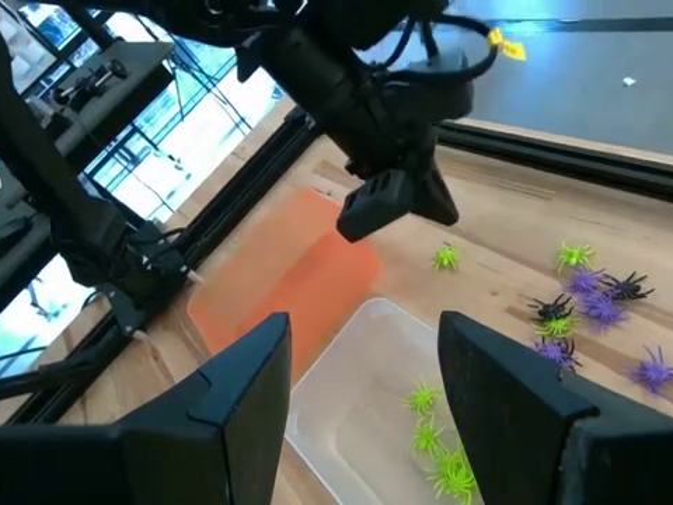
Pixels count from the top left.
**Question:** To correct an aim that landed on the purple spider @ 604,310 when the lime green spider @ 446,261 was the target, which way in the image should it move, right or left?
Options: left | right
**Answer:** left

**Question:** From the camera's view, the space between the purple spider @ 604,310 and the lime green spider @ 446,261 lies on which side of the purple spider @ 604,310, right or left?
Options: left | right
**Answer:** left

